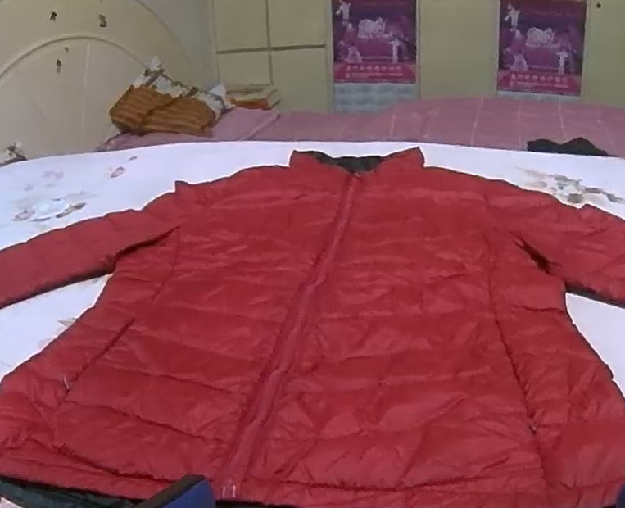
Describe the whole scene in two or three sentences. A red quilted jacket is laid out flat with its sleeves spread on a white surface with a faint floral pattern. Behind it is a bed with pink bedding, a cream headboard and an orange-brown patterned cushion or folded fabric. Two purple and pink posters hang in the background.
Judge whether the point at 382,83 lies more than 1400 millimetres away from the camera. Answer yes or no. Yes.
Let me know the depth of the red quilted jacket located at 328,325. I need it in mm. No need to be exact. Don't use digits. Four hundred forty-one millimetres.
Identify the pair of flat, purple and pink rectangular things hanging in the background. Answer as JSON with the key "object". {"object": "posters"}
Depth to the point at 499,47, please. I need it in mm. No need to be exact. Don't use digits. Two thousand five hundred four millimetres.
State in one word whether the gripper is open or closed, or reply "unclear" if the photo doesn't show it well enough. Unclear
